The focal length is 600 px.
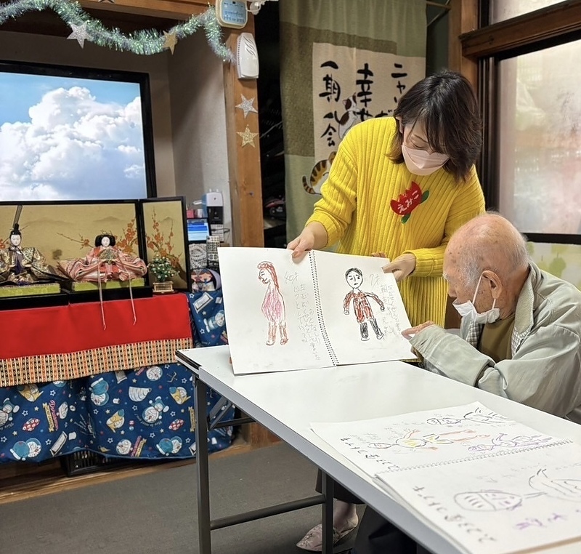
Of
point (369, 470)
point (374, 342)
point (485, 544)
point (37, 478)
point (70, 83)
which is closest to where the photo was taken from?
point (485, 544)

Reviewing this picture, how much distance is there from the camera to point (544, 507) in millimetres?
686

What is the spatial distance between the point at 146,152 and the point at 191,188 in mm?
305

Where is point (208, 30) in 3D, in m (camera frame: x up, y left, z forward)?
(1.06, 0.35, 2.57)

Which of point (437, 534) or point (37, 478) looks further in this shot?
point (37, 478)

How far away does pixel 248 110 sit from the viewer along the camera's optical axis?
267 centimetres

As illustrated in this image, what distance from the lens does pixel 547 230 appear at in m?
2.92

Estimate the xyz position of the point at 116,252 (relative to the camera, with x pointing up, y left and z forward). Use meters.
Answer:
(0.10, 0.71, 2.44)

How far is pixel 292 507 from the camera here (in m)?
1.80

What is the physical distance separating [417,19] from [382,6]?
0.23 m

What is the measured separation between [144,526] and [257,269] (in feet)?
3.82

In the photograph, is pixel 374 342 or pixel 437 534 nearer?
pixel 437 534

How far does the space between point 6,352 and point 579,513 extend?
2087 millimetres

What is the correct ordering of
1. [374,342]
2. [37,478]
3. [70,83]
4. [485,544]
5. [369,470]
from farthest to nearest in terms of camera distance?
[70,83] > [37,478] > [374,342] > [369,470] > [485,544]

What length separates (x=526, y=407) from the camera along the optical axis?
1095mm

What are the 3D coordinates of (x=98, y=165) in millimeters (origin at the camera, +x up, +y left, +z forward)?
(574, 989, 3082)

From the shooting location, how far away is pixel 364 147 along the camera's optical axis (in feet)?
5.54

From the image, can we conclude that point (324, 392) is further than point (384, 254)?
No

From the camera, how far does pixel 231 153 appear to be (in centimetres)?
272

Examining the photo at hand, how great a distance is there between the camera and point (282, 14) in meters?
2.76

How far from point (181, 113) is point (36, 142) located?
790mm

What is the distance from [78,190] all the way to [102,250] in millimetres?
784

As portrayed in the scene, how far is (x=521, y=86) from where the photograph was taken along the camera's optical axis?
3002 millimetres
